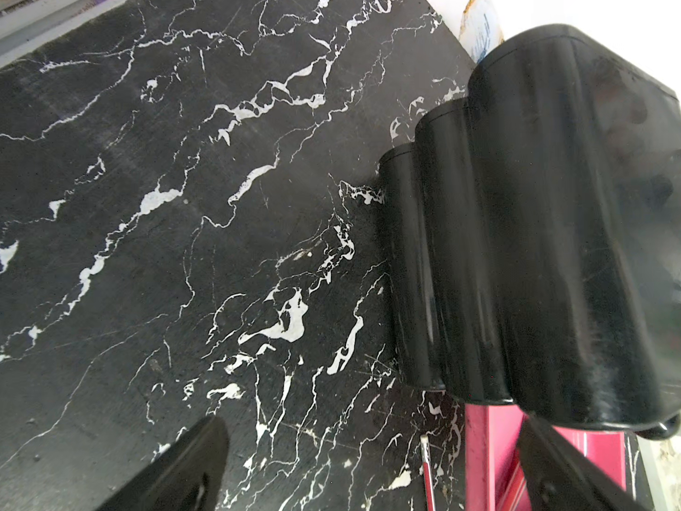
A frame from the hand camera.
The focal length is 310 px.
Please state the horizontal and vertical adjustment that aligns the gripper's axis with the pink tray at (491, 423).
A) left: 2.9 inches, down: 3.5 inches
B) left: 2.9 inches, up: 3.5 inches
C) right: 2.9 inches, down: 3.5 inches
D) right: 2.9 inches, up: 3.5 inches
C
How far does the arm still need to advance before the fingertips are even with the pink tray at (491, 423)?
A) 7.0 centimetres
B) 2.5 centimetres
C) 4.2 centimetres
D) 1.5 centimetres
A
